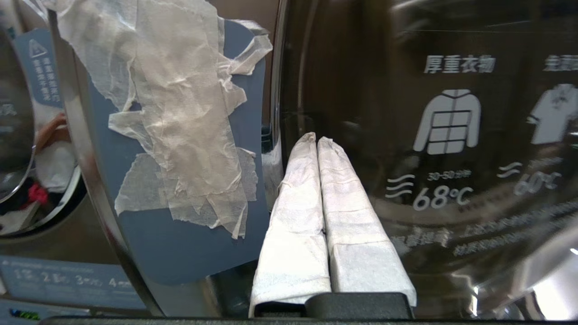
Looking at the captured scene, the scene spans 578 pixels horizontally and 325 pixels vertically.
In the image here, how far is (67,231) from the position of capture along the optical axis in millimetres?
497

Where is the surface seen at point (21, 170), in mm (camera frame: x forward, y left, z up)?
(477, 431, -8)

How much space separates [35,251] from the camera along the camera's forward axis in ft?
1.725

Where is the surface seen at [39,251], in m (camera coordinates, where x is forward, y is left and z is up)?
(0.524, 0.442, -0.151)

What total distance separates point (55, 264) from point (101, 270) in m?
0.091

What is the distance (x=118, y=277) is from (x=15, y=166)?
244mm

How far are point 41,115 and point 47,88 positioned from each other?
4.4cm

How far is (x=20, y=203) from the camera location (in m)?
0.497

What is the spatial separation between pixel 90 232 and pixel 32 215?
11.0 cm

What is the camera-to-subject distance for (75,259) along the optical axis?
1.688ft

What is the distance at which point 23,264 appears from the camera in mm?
543

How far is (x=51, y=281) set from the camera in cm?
54.5

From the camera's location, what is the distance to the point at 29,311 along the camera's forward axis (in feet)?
1.924

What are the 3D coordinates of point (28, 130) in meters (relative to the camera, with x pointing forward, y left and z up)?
(0.451, 0.398, 0.054)

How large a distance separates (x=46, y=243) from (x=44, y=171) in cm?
13.9

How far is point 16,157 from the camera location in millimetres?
471

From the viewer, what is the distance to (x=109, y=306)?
540mm
